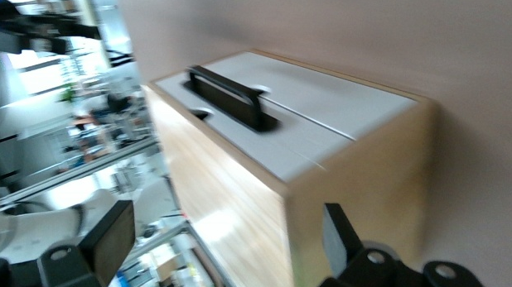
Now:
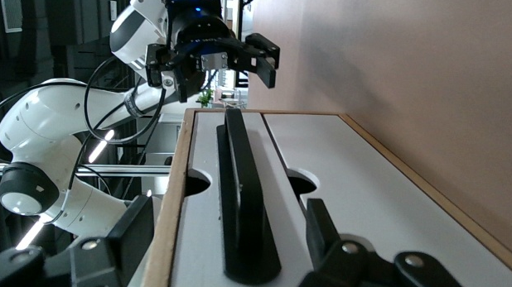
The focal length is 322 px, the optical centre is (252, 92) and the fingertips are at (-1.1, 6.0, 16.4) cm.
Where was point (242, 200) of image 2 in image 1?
[252, 100]
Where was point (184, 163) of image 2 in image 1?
[182, 107]
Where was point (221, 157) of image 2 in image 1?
[205, 96]
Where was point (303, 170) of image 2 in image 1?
[256, 86]
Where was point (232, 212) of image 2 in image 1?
[243, 112]
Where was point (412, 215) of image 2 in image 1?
[324, 84]
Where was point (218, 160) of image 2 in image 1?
[203, 99]
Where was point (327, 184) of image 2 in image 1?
[274, 87]
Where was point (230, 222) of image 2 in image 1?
[245, 117]
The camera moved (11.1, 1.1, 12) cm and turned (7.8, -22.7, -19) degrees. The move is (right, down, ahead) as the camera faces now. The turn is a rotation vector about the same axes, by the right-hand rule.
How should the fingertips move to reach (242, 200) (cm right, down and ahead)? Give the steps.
Match in image 1: (252, 100)
Lens distortion: small
With the camera's turn undone = (252, 100) rotated by (-7.8, 22.7, 19) degrees = (374, 169)
Shift in x = 374 - 242 = 132 px
Pixels from centre = 374 - 252 = 122 px
Depth = (focal length × move right - pixels from centre × move ahead) / shift = (322 × 11.1 - 122 × 12) / 132 = (3574.2 - 1464) / 132 = 2110.2 / 132 = 16.0 cm
Right of the camera = (x - centre x) × depth / focal length = (242 - 252) × 16.0 / 322 = -0.5 cm
Down from the camera = (y - centre y) × depth / focal length = (200 - 92) × 16.0 / 322 = 5.4 cm
Offset = (right, down, depth) - fingertips = (-0.5, 5.4, 16.0) - (-1.1, 6.0, 16.4) = (0.6, -0.6, -0.4) cm
Would closing now pinch that exact spot? yes
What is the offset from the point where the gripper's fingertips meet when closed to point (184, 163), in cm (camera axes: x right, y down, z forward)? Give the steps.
Match in image 1: (182, 107)
Lens distortion: small
With the camera's turn undone = (182, 107) rotated by (-7.8, 22.7, 19) degrees = (301, 148)
Shift in x = 301 - 184 = 117 px
Pixels from centre = 301 - 252 = 49 px
Depth = (focal length × move right - pixels from centre × move ahead) / shift = (322 × 11.1 - 49 × 12) / 117 = (3574.2 - 588) / 117 = 2986.2 / 117 = 25.5 cm
Right of the camera = (x - centre x) × depth / focal length = (184 - 252) × 25.5 / 322 = -5.4 cm
Down from the camera = (y - centre y) × depth / focal length = (163 - 92) × 25.5 / 322 = 5.6 cm
Offset = (right, down, depth) - fingertips = (-5.4, 5.6, 25.5) - (-1.1, 6.0, 16.4) = (-4.3, -0.4, 9.1) cm
Would closing now pinch that exact spot? no
